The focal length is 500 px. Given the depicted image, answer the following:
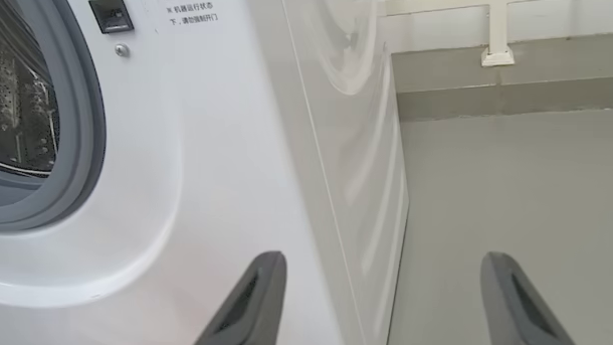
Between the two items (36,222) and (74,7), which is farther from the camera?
(36,222)

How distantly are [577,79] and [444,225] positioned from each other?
561mm

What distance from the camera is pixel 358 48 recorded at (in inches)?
22.76

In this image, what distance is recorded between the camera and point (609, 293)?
677 mm

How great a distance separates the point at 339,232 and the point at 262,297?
381 mm

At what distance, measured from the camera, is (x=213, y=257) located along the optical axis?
17.63 inches

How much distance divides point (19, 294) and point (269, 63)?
0.42 metres

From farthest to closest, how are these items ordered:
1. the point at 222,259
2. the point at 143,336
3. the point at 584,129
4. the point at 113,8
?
the point at 584,129 → the point at 143,336 → the point at 222,259 → the point at 113,8

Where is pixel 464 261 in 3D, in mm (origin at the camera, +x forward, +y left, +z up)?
(814, -271, -152)

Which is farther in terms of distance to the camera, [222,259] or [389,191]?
[389,191]

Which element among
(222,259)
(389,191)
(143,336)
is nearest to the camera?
(222,259)

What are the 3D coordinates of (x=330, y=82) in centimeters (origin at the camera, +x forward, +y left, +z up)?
(46.9, -2.2, 8.2)

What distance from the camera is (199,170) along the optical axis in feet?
1.30

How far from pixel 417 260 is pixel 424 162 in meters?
0.35

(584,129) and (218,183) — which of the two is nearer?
(218,183)

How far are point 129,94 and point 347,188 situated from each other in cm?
22.0

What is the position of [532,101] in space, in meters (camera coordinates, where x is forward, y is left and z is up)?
(1.197, -0.562, 0.180)

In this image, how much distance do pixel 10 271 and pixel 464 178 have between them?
0.82 m

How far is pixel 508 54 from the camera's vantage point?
1.27 m

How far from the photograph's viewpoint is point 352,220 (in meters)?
0.53

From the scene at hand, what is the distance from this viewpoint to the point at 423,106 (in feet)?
4.20

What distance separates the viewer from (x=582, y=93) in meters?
1.15

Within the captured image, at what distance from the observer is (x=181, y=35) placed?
1.114ft
